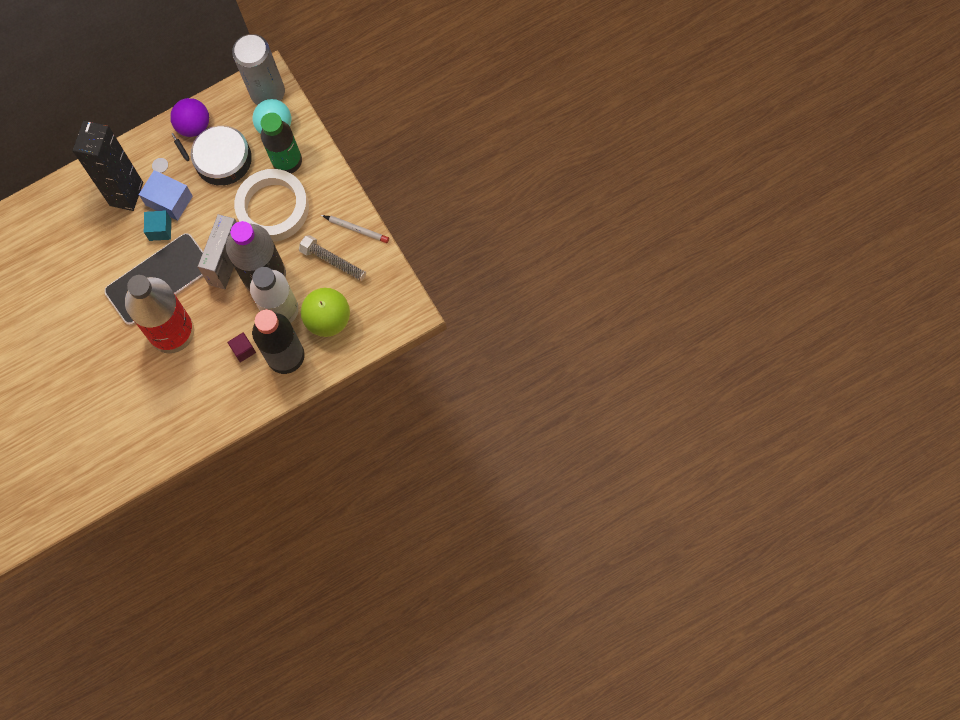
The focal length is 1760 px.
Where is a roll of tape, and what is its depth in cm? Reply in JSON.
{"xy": [268, 180], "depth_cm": 255.6}
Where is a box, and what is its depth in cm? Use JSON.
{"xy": [108, 165], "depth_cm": 244.2}
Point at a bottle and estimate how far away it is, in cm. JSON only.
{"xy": [277, 342], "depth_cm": 237.1}
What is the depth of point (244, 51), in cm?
249.4
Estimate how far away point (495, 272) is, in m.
3.246
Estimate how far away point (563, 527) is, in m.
3.081
